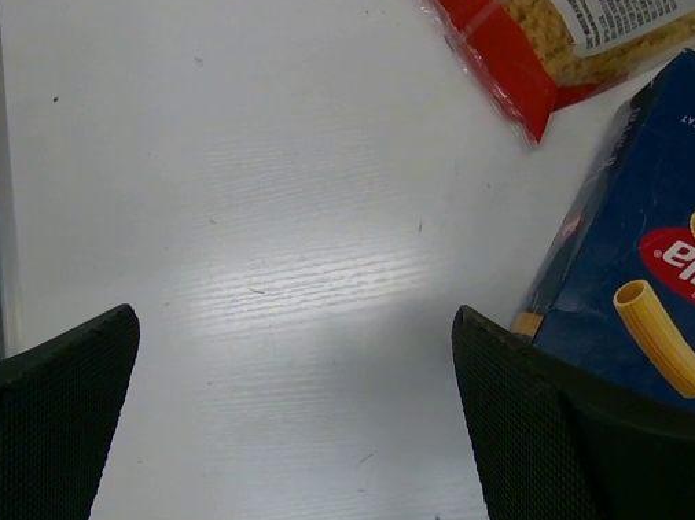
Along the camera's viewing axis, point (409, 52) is 36.1 cm out.
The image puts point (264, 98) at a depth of 36.8 cm.
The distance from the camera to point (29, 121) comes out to 38.3 cm.
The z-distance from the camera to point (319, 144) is 36.2 cm.
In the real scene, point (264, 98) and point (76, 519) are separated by 30.8 cm, point to point.
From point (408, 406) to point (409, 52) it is 23.2 cm.
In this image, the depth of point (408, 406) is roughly 34.3 cm.
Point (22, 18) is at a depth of 39.1 cm.
